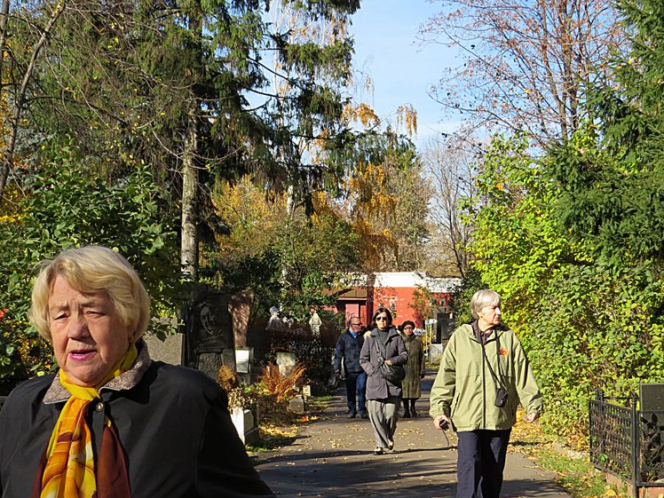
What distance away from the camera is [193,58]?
20.8m

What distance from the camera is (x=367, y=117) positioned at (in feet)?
147

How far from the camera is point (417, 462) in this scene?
12.9 meters

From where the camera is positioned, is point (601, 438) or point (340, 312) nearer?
point (601, 438)

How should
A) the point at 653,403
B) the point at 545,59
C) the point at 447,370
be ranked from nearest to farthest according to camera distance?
the point at 447,370, the point at 653,403, the point at 545,59

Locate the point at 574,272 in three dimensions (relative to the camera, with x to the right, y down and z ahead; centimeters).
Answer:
(346, 34, 1452)

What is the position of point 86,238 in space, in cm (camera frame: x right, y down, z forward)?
(-188, -8, 789)

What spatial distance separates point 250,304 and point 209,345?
32.0ft

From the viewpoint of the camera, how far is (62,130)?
11859 millimetres

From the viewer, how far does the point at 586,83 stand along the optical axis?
13.4 m

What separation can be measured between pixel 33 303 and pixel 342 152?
2093 cm

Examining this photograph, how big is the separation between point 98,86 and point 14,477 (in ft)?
33.1

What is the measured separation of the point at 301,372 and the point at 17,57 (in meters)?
10.0

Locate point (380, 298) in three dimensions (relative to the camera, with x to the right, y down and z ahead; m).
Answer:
(3.05, 3.14, 64.54)

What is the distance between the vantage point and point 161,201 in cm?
1918

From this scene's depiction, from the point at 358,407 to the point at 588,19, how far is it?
451 inches

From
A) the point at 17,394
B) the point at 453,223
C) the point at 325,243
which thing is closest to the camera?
the point at 17,394

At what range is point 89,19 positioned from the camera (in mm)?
10908

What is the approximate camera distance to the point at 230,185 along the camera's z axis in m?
23.4

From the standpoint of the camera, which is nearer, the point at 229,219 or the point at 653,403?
the point at 653,403

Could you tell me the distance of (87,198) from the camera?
7.88 meters

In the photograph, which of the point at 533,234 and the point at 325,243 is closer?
the point at 533,234

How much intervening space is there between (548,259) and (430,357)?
27.1m
